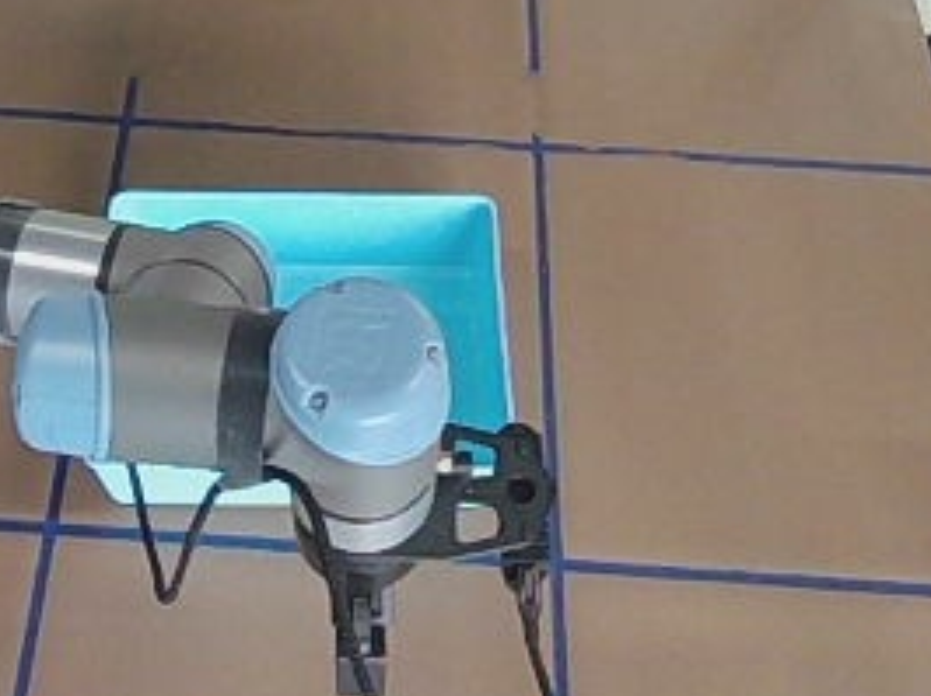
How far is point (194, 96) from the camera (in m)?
1.27
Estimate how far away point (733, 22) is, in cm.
132.9
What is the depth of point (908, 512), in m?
1.03
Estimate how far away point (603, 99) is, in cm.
127.1
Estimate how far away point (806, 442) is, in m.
1.07
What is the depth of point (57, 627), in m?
0.98
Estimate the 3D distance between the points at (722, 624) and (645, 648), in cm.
6.3
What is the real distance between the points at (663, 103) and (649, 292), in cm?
21.7
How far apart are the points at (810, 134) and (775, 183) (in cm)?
7.4
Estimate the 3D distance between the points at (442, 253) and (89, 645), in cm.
44.0
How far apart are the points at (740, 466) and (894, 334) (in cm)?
19.7
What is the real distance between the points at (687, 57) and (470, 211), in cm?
35.3
